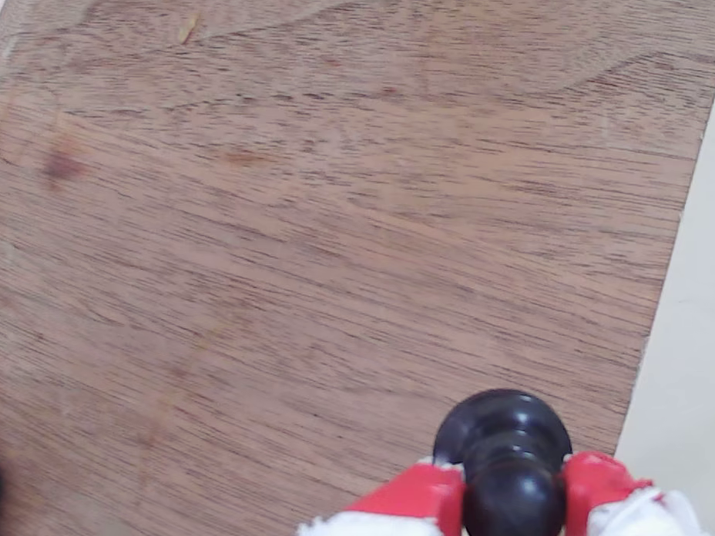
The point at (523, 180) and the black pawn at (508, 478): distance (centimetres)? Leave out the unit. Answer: 6.9
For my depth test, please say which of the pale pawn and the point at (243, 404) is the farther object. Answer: not in the image
